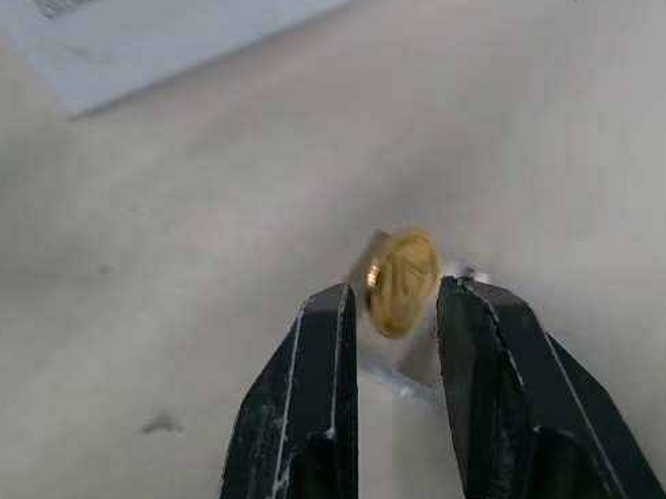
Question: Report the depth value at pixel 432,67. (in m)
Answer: around 0.182 m

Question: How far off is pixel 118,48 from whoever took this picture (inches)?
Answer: around 6.7 in

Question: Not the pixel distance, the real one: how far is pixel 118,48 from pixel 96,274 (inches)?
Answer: around 2.8 in

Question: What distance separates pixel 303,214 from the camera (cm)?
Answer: around 15.5 cm

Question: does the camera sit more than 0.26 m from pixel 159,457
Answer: no

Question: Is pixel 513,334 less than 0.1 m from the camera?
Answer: yes

